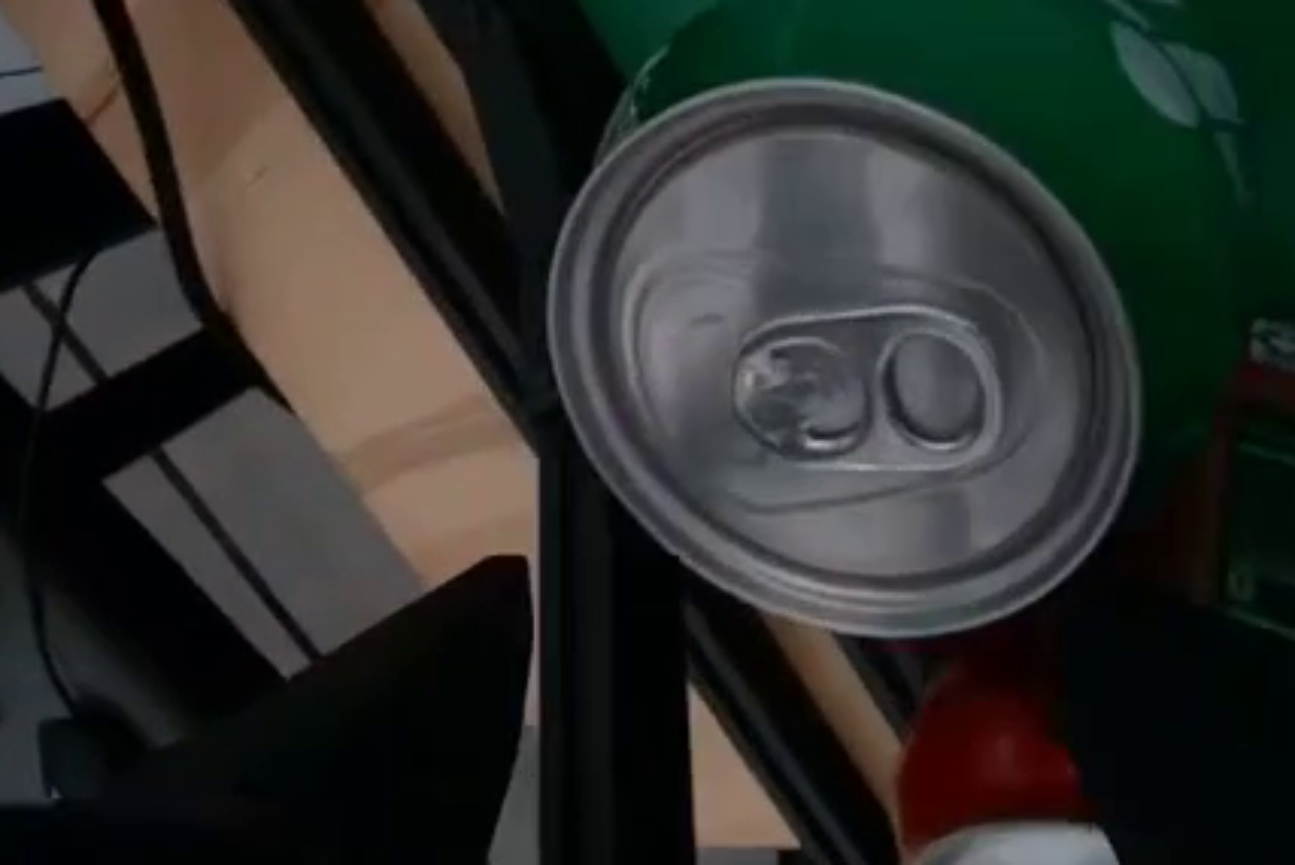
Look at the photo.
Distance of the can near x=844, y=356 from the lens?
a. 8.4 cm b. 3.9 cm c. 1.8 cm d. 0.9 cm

a

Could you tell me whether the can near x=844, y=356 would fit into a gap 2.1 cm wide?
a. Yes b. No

b

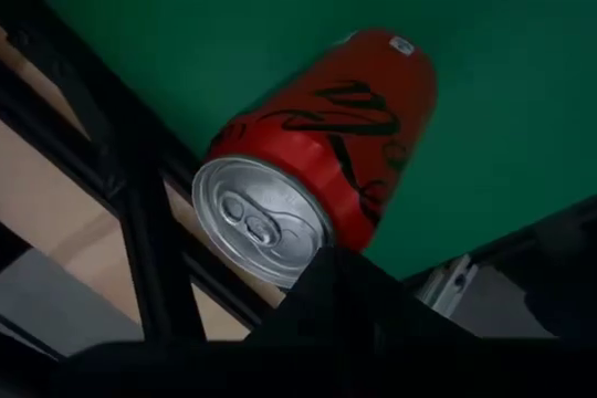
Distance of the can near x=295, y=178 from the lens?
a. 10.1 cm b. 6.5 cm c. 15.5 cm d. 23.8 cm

a

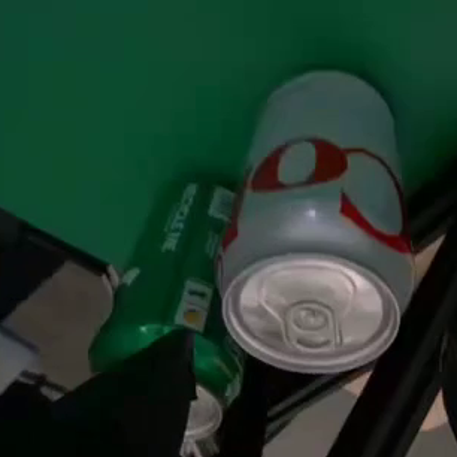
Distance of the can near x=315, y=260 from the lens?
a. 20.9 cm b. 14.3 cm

b

